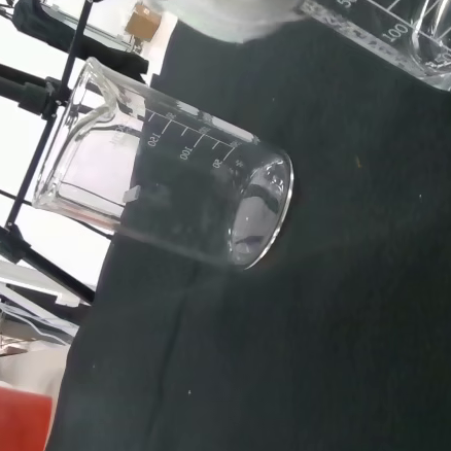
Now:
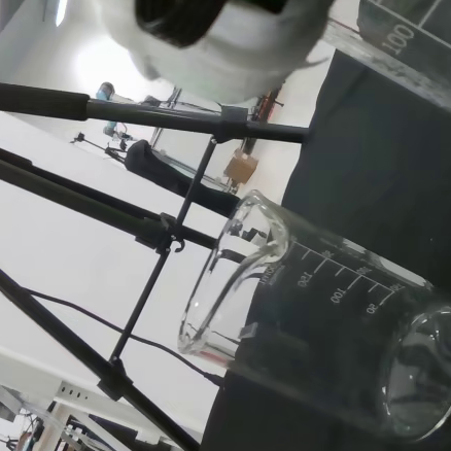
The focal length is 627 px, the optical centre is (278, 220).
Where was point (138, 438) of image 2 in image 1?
[58, 302]
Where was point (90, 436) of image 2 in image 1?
[8, 303]
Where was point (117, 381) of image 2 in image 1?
[15, 245]
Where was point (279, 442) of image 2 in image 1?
[155, 283]
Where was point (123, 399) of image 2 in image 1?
[22, 261]
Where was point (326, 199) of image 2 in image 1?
[198, 60]
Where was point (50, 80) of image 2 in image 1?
out of view
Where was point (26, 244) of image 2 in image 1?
out of view
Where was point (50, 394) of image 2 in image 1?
out of view
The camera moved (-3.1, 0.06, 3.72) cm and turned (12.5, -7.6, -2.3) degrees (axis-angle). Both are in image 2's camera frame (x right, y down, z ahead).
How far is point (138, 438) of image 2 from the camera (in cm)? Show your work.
Same point in image 1: (58, 302)
Lens distortion: small
Without the rotation = (58, 302) rotated by (-12.5, 7.6, 2.3) degrees = (133, 434)
Parallax in x = 133 − 138 = -5 px, too small to triangulate
Depth by eye ≈ 293.5 cm
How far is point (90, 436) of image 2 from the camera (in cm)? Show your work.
Same point in image 1: (8, 303)
Lens distortion: small
Without the rotation = (8, 303) rotated by (-12.5, 7.6, 2.3) degrees = (85, 432)
Parallax in x = 85 − 90 = -5 px, too small to triangulate
Depth by eye ≈ 306.7 cm
